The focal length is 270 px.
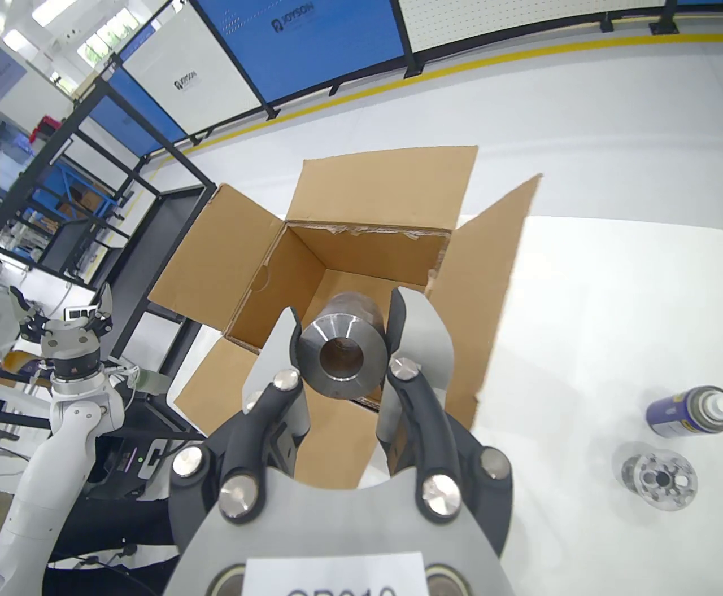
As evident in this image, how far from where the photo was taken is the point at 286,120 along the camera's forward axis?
8.507 ft

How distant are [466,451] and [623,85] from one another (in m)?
2.115

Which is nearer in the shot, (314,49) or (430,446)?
(430,446)

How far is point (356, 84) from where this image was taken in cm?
235.2

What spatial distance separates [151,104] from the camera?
116.29 inches

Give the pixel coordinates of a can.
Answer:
(687,411)

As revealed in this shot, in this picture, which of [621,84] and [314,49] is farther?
[314,49]

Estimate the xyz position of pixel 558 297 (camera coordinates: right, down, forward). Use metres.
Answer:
(0.308, -0.001, 0.393)

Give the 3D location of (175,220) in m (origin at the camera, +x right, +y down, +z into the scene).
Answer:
(-0.562, -0.251, 0.869)

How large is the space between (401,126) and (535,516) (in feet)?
6.786

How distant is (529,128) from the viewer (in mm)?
1349

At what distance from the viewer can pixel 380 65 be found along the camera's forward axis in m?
2.071

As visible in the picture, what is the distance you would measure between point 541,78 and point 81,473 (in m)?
2.455

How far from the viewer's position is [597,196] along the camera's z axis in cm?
105.0

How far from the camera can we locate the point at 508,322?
41.1 centimetres

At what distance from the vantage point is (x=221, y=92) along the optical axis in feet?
8.721

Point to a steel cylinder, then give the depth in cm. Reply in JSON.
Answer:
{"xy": [344, 356], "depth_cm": 11.6}

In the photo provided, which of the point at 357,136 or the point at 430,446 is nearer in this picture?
the point at 430,446

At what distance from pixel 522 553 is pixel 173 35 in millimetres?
3693
